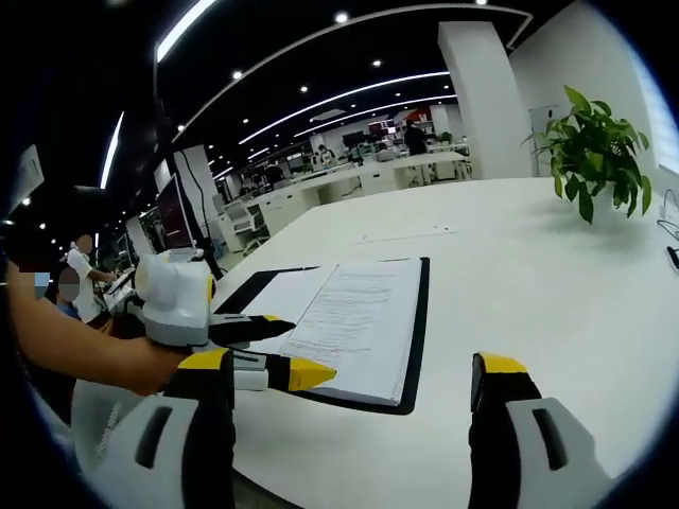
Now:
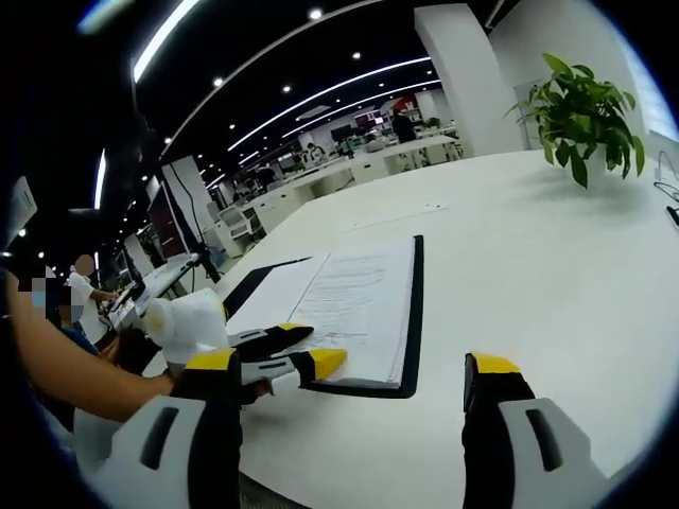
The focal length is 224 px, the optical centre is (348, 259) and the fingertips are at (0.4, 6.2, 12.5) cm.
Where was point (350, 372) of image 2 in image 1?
[353, 387]
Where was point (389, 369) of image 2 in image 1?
[392, 387]
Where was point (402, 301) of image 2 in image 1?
[406, 322]
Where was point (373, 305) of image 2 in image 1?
[378, 324]
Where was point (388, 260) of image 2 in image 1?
[395, 280]
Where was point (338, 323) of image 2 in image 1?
[343, 337]
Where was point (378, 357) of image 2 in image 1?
[380, 374]
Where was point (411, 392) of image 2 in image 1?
[409, 409]
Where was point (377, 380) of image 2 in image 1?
[379, 396]
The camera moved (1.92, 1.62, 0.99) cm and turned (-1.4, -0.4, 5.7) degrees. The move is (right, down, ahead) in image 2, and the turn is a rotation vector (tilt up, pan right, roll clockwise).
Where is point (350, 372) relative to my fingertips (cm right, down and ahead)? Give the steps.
Same point in image 1: (353, 387)
Lens distortion: too large to triangulate
Estimated depth ≈ 21.0 cm
Right of the camera ≈ 0.2 cm
Down from the camera ≈ 11.7 cm
From the fingertips = (right, down, depth) - fingertips = (0.2, 11.7, 21.0) - (0.4, 6.2, 12.5) = (-0.2, 5.5, 8.5) cm
Is that point where the fingertips would close? no
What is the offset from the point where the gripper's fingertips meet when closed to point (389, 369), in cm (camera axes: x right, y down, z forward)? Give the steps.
Same point in image 1: (392, 387)
Lens distortion: too large to triangulate
Estimated depth ≈ 19.8 cm
Right of the camera ≈ 4.0 cm
Down from the camera ≈ 10.8 cm
From the fingertips = (right, down, depth) - fingertips = (4.0, 10.8, 19.8) - (0.4, 6.2, 12.5) = (3.6, 4.6, 7.3) cm
Is that point where the fingertips would close? no
